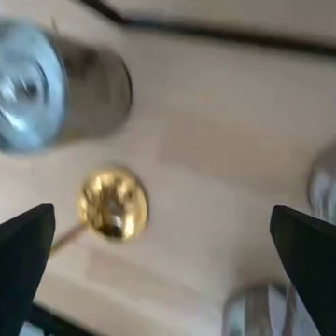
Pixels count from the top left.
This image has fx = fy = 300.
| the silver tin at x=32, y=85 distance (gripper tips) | 10.7 centimetres |
